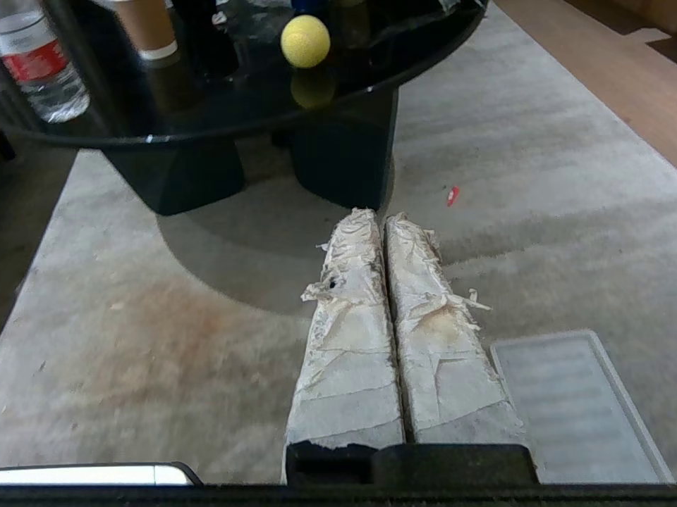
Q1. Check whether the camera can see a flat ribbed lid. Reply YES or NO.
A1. YES

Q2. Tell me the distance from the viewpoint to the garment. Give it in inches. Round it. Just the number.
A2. Garment not found

